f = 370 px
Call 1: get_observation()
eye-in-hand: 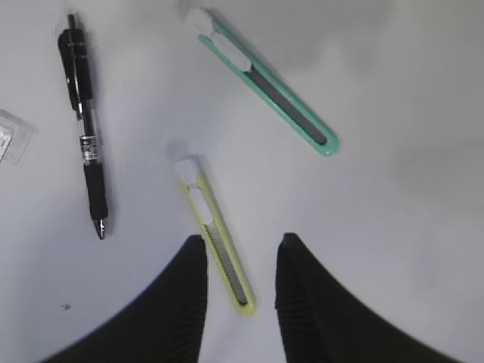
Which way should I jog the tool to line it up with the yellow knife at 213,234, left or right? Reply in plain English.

Going by the photo, left.

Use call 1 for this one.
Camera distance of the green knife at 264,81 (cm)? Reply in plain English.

Maybe 23.8 centimeters.

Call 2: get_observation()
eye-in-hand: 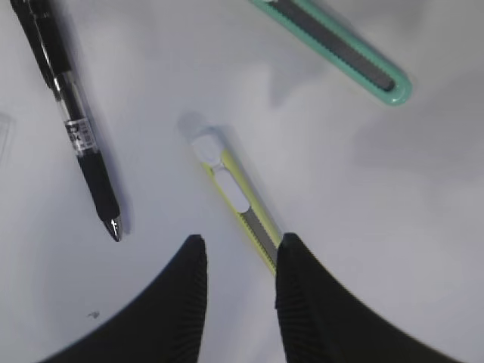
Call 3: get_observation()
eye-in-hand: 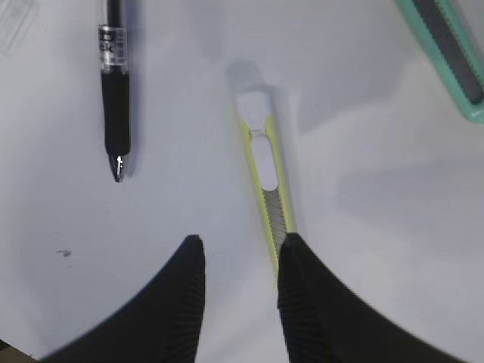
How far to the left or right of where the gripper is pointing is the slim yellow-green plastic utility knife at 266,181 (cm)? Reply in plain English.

Just about 1.3 centimeters right.

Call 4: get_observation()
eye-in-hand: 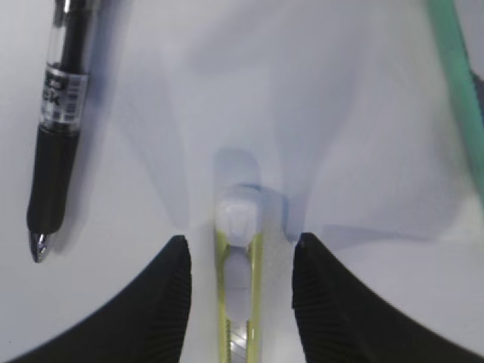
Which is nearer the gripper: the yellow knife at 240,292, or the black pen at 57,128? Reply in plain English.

The closer one is the yellow knife.

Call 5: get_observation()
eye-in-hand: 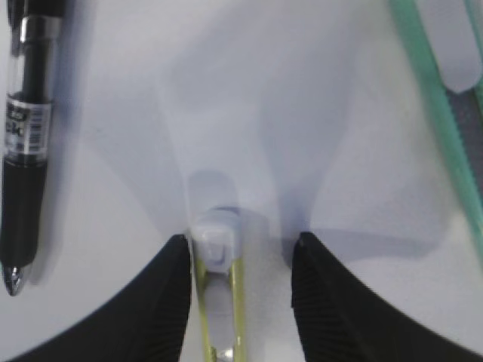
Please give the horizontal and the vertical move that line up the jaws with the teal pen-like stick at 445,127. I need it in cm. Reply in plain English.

Approximately 5.3 centimeters right and 4.3 centimeters up.

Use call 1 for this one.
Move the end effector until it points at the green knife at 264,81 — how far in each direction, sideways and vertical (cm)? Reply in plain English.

The offset is 1.9 centimeters right and 2.5 centimeters up.

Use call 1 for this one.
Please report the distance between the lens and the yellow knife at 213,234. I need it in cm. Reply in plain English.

That's 26.2 centimeters.

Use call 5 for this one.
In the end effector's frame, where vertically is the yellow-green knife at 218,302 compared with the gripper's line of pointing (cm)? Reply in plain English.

Target offset 1.4 centimeters down.

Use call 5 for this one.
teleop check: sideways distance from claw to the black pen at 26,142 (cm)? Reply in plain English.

6.0 centimeters left, more or less.

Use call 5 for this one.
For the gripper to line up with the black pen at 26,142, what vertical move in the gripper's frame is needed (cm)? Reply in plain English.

Moving 3.6 centimeters up aligns it.

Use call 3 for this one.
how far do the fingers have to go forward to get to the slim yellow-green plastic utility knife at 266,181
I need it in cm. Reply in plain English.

That'd be 5.4 centimeters.

